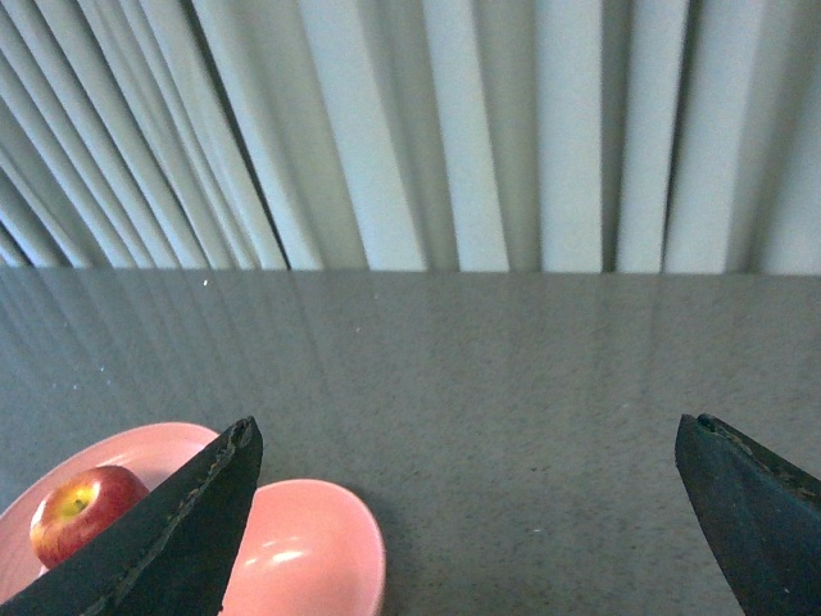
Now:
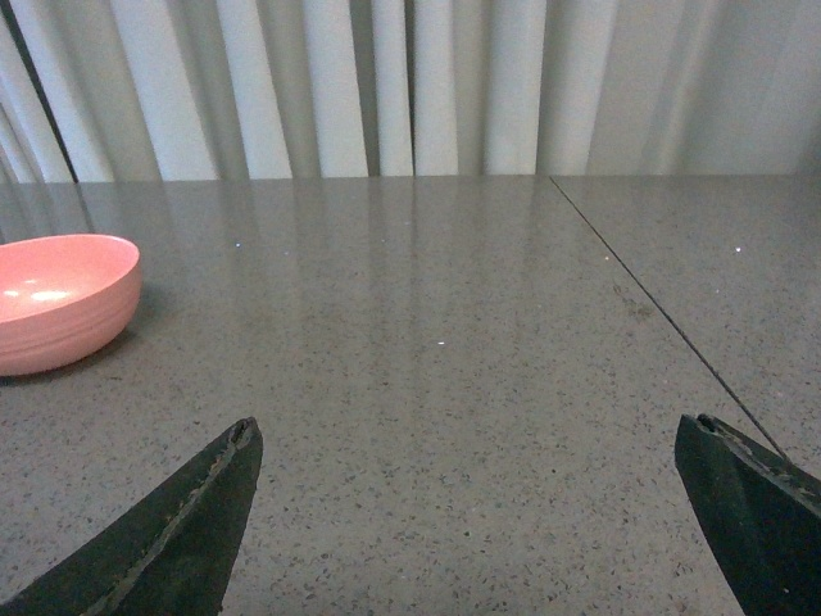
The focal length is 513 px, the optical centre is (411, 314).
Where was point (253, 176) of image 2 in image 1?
[464, 267]
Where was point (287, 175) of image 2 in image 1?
[504, 267]
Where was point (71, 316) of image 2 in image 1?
out of view
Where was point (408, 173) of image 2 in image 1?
[654, 270]
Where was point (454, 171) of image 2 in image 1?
[718, 269]
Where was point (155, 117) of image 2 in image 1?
[364, 209]
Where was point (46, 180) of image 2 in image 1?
[263, 265]
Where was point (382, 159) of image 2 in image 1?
[621, 252]
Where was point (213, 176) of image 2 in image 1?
[421, 265]
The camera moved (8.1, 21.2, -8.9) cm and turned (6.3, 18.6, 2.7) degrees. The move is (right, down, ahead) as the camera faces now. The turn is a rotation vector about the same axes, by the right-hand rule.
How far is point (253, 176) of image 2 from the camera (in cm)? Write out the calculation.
Same point in image 1: (464, 267)
Lens distortion: small
Corrected for the turn = (464, 267) rotated by (-6.3, -18.6, -2.7) degrees = (294, 325)
Disparity in y = 325 − 176 = 149 px
Pixels from centre = 325 − 314 = 11 px
Depth = (focal length × move down − pixels from centre × move ahead) ÷ disparity = (513 × 21.2 − 11 × (-8.9)) ÷ 149 = (10875.6 − (-97.9)) ÷ 149 = 10973.5 ÷ 149 = 73.6 cm
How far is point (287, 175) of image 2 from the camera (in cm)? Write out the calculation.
Same point in image 1: (504, 267)
Lens distortion: small
Corrected for the turn = (504, 267) rotated by (-6.3, -18.6, -2.7) degrees = (335, 324)
Disparity in y = 324 − 175 = 149 px
Pixels from centre = 324 − 314 = 10 px
Depth = (focal length × move down − pixels from centre × move ahead) ÷ disparity = (513 × 21.2 − 10 × (-8.9)) ÷ 149 = (10875.6 − (-89)) ÷ 149 = 10964.6 ÷ 149 = 73.6 cm
